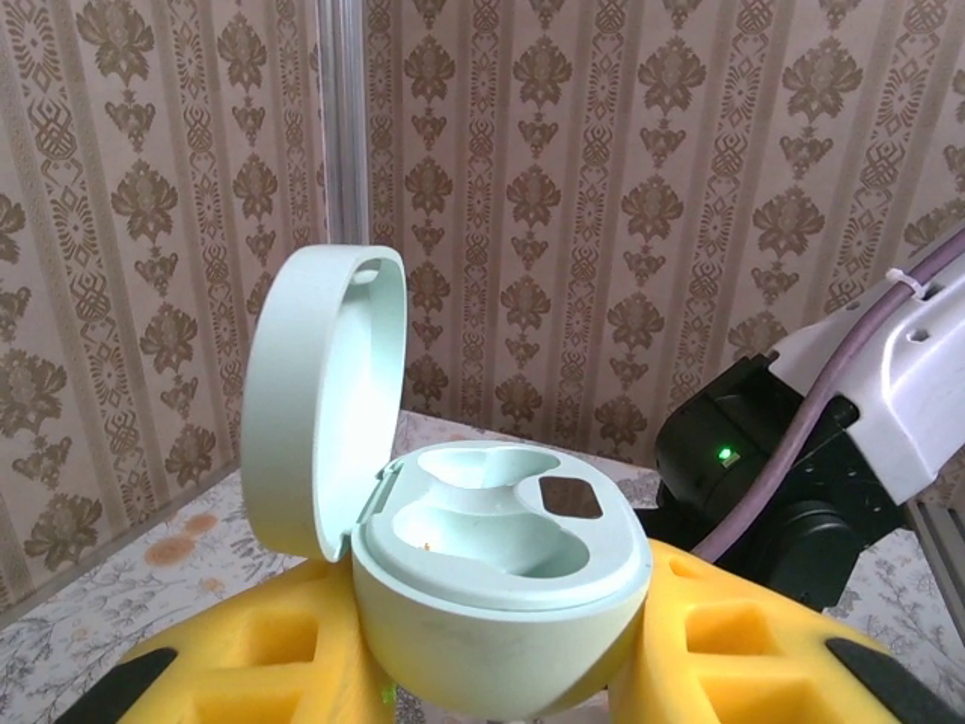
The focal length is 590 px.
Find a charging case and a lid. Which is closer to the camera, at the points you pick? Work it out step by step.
Charging case: pixel (501, 554), depth ≈ 8.0 cm
Lid: pixel (326, 362), depth ≈ 5.9 cm
Compare the depths: 5.9 < 8.0
Closer to the camera: lid
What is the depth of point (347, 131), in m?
0.748
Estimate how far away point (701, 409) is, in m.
0.254
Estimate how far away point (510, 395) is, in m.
0.815
